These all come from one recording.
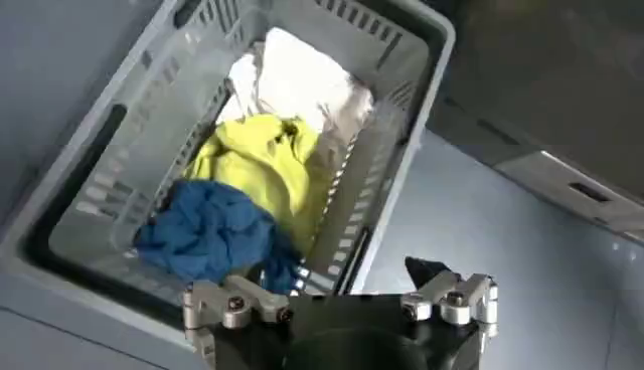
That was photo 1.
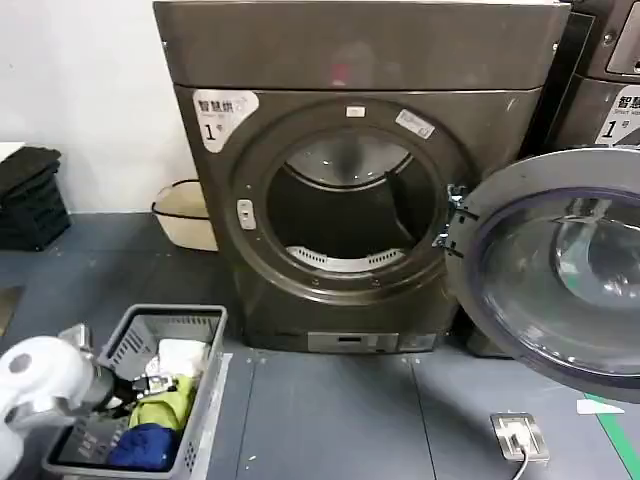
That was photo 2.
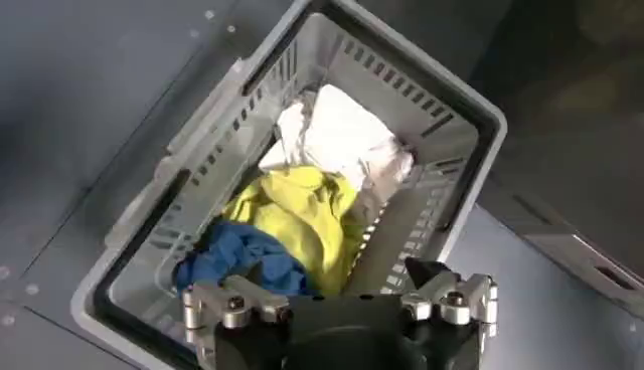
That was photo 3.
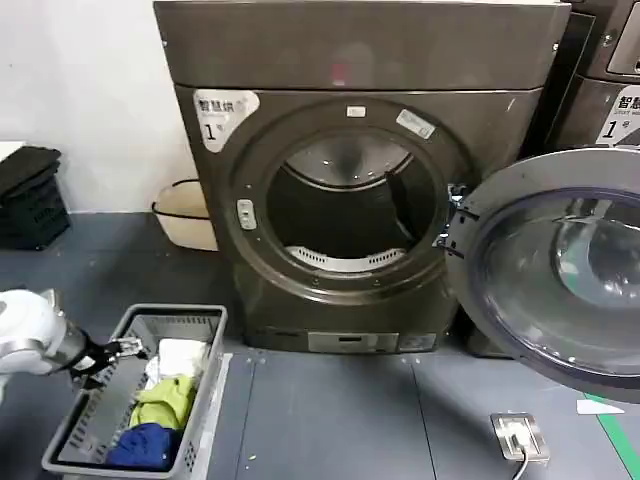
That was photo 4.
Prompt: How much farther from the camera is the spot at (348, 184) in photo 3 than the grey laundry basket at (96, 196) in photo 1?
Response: 151 millimeters

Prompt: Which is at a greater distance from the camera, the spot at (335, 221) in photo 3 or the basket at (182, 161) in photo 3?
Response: The spot at (335, 221) in photo 3

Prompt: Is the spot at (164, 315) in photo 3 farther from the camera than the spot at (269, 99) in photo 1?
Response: No

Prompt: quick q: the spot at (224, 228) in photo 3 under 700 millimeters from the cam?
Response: Yes

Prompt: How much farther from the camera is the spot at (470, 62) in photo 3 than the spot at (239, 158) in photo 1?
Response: 219 millimeters

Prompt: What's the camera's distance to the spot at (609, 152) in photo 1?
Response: Approximately 432 millimeters

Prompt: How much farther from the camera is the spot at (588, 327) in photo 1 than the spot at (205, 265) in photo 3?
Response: 153 millimeters

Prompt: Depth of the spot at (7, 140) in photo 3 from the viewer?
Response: Approximately 485 millimeters

